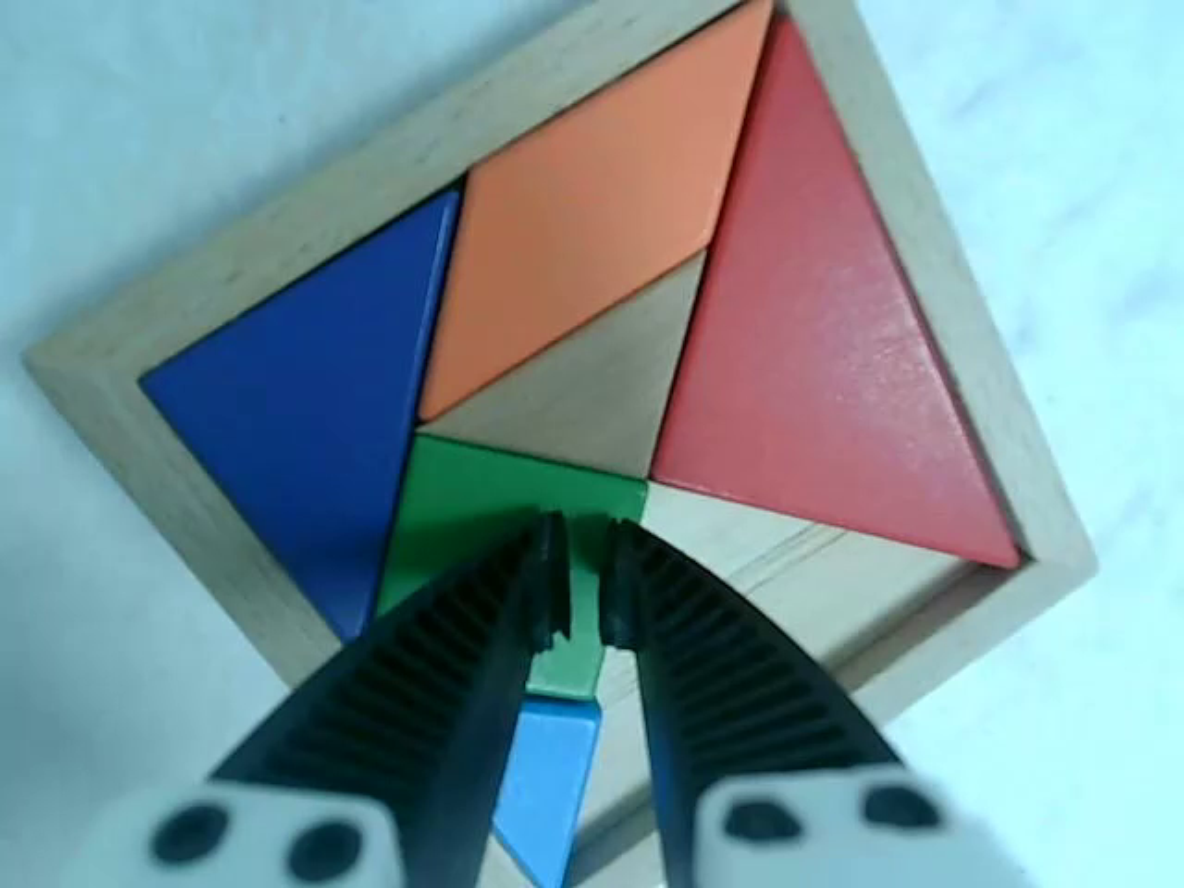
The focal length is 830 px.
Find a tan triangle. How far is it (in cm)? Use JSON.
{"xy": [576, 396], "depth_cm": 12.1}
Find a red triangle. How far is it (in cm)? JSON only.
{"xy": [814, 354], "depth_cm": 12.8}
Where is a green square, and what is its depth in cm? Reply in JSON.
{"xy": [472, 509], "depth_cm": 12.0}
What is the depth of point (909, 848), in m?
0.07
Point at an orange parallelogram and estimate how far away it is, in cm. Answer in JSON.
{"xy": [592, 206], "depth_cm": 11.7}
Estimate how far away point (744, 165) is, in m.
0.12
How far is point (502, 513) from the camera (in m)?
0.12
